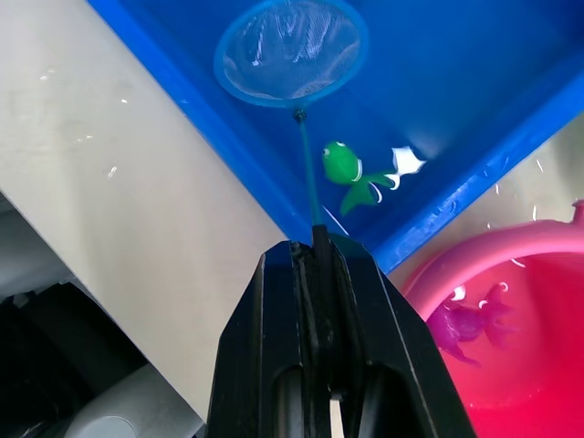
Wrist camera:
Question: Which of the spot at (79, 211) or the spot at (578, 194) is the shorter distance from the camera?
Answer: the spot at (578, 194)

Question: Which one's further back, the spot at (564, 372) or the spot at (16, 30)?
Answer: the spot at (16, 30)

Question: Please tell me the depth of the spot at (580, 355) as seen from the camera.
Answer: 177 mm

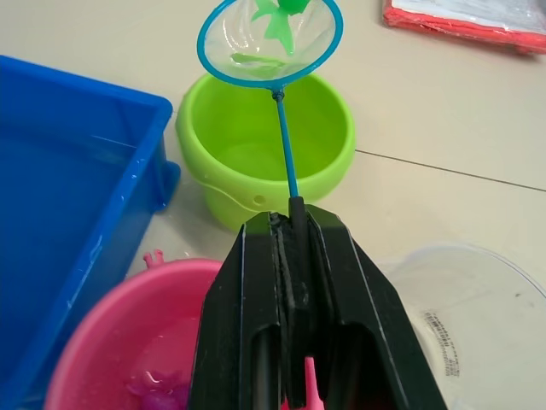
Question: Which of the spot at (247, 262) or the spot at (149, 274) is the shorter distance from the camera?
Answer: the spot at (247, 262)

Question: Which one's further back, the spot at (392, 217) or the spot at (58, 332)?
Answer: the spot at (392, 217)

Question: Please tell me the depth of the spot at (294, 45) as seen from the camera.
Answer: 173 mm

